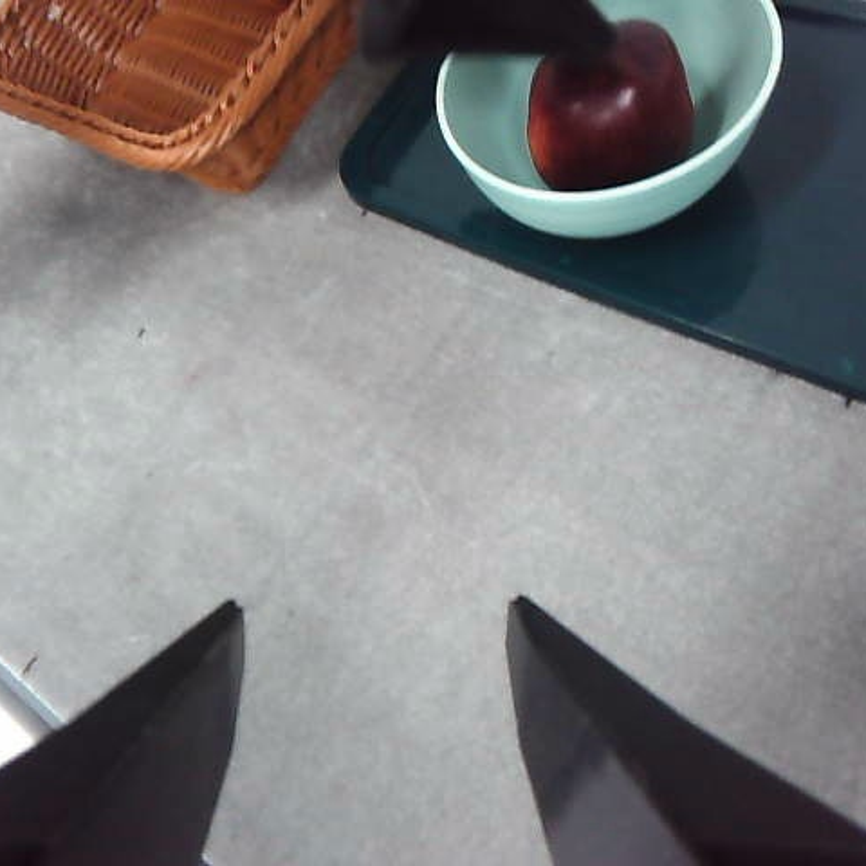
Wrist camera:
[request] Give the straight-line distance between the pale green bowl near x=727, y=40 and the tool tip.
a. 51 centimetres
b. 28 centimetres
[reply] b. 28 centimetres
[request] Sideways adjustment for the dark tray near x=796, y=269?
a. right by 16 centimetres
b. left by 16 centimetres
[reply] a. right by 16 centimetres
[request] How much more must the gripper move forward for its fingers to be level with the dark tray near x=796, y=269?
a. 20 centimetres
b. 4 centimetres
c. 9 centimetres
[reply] a. 20 centimetres
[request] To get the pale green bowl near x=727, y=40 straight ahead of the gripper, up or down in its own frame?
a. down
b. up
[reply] b. up
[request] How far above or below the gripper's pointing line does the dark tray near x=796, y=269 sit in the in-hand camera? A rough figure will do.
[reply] up by 2 centimetres
